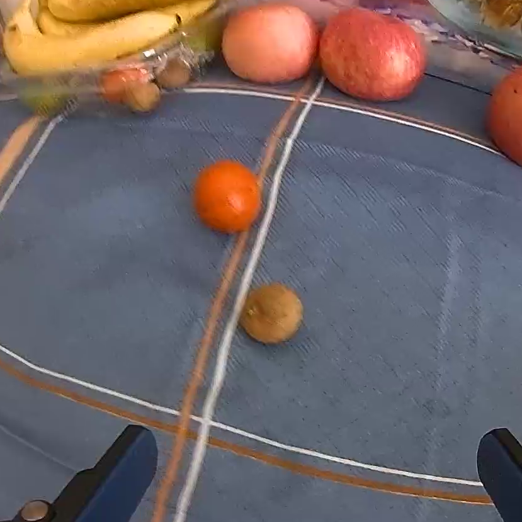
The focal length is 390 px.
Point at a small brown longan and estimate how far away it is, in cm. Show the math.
Pixel: (271, 313)
Endpoints: (263, 343), (282, 284)
Apparent span = sqrt((282 - 263)^2 + (343 - 284)^2) = 62 px
Real span: about 2.7 cm
Distance = focal length * real span / apparent span = 390 * 2.7 / 62 = 17.0 cm
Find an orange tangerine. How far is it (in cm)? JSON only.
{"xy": [226, 196], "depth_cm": 17.7}
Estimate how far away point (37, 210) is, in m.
0.20
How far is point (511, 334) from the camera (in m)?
0.18
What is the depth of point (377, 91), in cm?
23.5
